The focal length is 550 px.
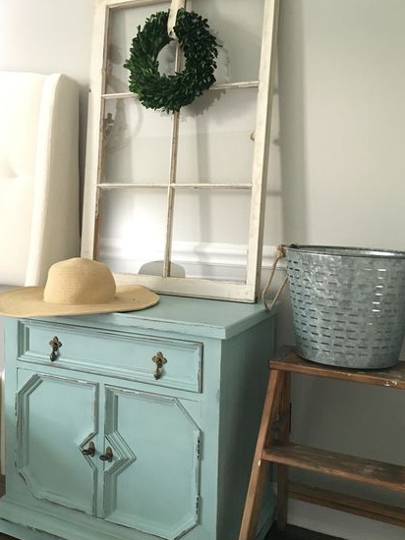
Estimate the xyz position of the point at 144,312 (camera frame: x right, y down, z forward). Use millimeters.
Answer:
(-166, 123, 1592)

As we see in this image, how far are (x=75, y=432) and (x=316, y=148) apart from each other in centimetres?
118

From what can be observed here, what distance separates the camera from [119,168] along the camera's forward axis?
2.08 m

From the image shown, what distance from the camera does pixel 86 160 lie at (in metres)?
2.09

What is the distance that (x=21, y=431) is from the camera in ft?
5.83

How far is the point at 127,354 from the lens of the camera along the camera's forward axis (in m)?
1.58

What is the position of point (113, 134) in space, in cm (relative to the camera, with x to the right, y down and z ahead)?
(-34, -51, 208)

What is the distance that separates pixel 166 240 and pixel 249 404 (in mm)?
628

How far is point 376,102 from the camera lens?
1.74 metres

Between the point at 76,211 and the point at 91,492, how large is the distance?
104 centimetres

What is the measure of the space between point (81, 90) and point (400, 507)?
1.90 metres

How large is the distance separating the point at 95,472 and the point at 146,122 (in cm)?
122

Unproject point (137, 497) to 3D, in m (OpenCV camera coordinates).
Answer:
(-0.19, 0.66, 1.61)

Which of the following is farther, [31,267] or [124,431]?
[31,267]

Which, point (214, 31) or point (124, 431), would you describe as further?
point (214, 31)

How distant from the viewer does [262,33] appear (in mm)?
1803

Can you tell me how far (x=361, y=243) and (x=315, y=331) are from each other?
43cm

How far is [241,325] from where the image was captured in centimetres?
152

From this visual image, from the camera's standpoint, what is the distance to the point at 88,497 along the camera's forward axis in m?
1.68

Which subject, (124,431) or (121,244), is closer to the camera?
(124,431)

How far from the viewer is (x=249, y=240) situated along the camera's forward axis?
1808mm
